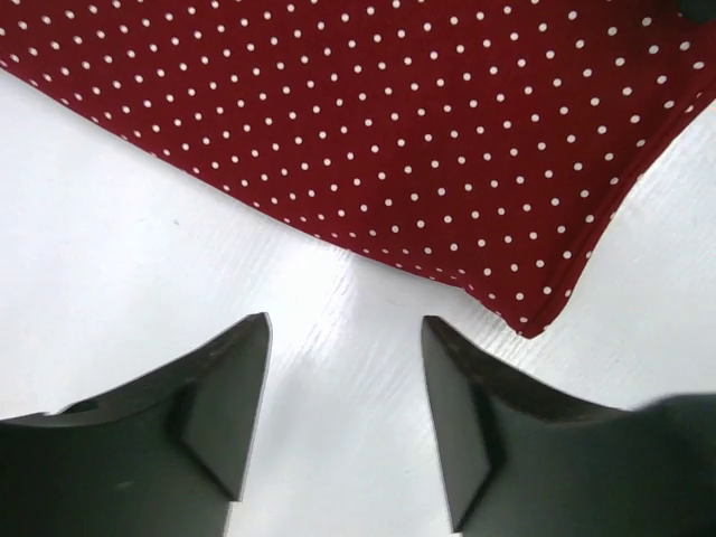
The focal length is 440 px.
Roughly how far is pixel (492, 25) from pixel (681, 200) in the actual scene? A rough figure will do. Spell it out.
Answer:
twelve centimetres
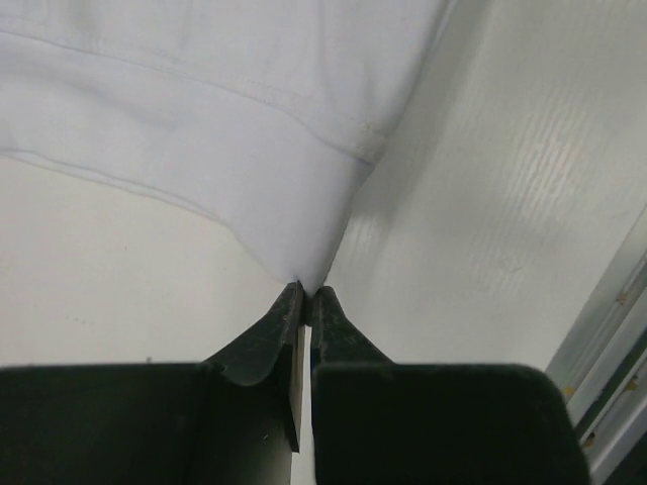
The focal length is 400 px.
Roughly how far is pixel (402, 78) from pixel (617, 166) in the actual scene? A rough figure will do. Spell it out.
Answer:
nine centimetres
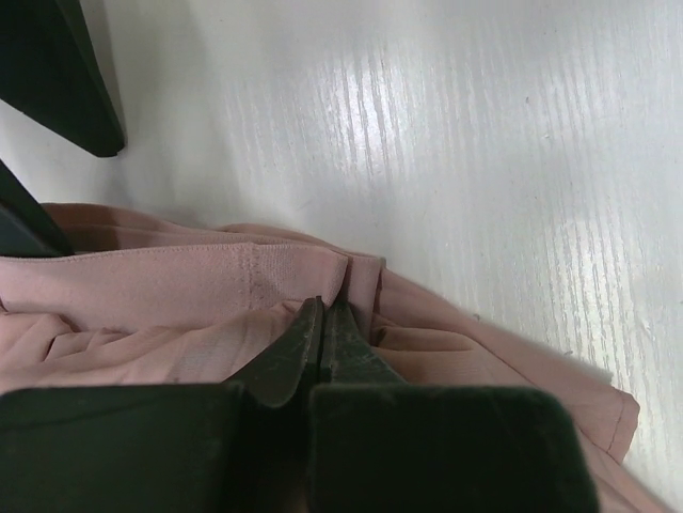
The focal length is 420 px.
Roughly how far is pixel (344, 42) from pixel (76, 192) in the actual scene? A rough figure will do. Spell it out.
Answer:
thirteen centimetres
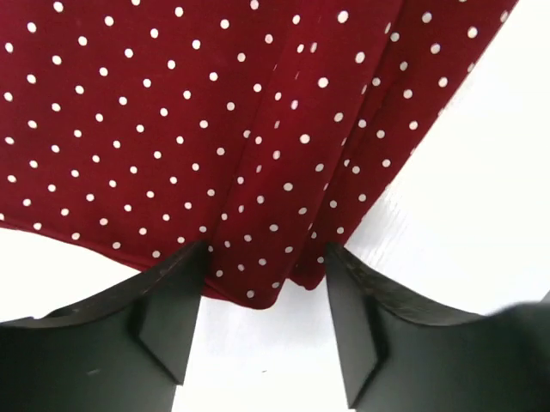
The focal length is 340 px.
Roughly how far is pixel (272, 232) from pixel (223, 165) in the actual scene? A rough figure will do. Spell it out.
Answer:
four centimetres
